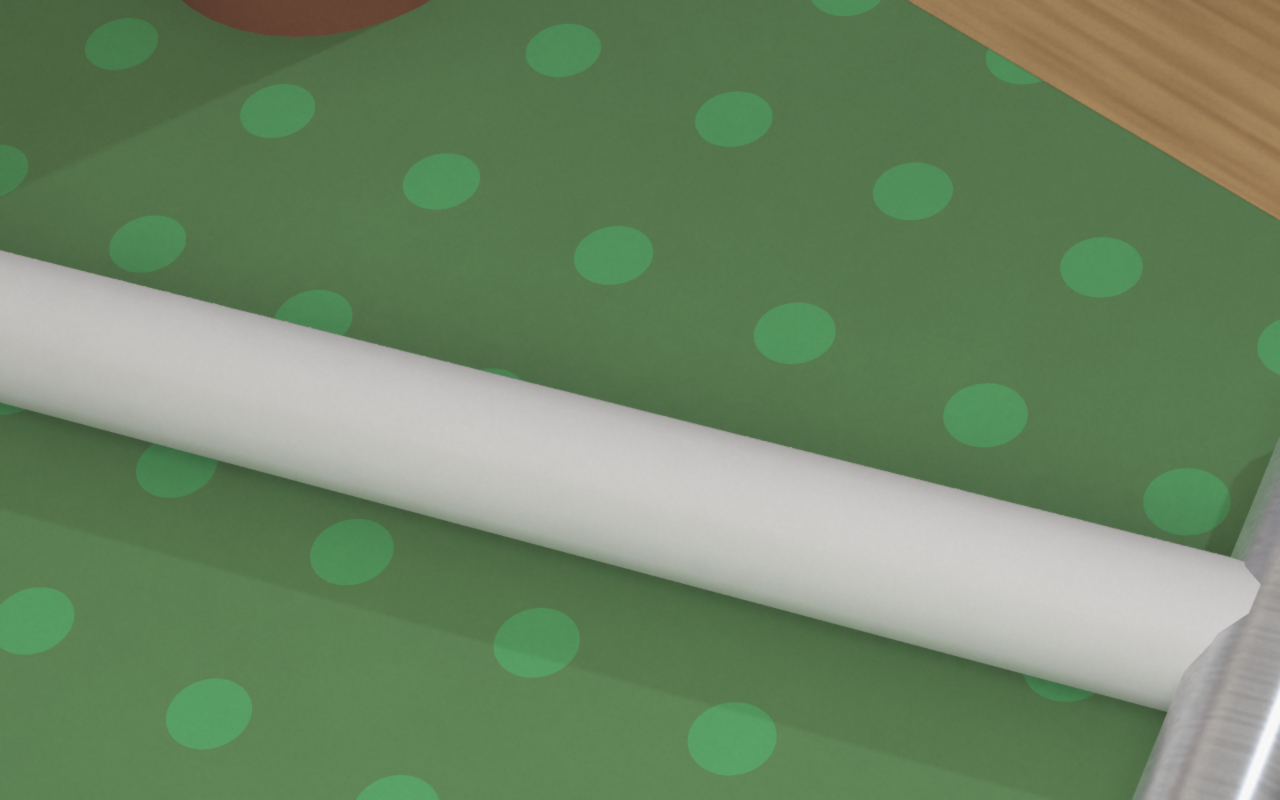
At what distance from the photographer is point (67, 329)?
0.620 metres

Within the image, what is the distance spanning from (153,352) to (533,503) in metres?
0.070

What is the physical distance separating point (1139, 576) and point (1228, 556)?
0.037 meters

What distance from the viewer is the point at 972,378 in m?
0.622

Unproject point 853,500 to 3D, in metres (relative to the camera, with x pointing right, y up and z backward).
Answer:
(0.032, -0.015, -0.575)

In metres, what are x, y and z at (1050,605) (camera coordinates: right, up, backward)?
(0.061, -0.030, -0.562)

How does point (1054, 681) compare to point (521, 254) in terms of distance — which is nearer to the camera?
point (1054, 681)

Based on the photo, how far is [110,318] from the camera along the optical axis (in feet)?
2.030

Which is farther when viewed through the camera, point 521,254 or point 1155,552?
point 521,254

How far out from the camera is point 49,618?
0.612 metres

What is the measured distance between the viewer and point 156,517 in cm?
62.3

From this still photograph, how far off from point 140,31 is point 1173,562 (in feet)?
0.785

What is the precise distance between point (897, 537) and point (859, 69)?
12.9cm

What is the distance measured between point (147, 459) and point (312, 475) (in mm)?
37

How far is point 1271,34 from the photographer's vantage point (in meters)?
0.666

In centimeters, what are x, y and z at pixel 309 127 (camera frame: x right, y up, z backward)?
(-5.9, 4.9, -67.9)

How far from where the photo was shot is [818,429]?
619mm

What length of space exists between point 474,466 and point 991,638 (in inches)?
3.40

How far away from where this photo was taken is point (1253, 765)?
0.535 m

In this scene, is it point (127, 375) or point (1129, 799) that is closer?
point (1129, 799)

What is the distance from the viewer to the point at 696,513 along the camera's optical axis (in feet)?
1.907
